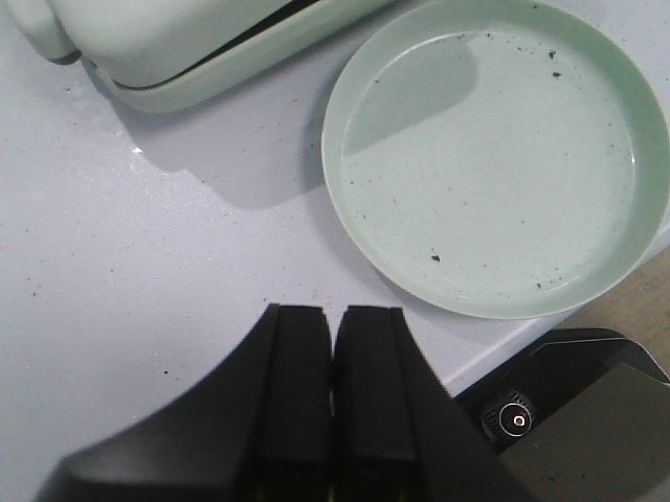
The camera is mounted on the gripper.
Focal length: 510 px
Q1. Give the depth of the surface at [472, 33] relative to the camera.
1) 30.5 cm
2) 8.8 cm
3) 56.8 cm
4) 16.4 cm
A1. 1)

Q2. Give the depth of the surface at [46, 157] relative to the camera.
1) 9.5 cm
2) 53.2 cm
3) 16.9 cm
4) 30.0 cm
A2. 4)

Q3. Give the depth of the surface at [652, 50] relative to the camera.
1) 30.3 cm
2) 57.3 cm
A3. 1)

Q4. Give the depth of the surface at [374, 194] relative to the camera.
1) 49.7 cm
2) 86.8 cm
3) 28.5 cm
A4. 3)

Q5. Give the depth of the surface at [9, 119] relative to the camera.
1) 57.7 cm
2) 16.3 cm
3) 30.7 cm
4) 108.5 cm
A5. 3)

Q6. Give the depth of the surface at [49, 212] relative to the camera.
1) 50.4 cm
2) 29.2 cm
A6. 2)

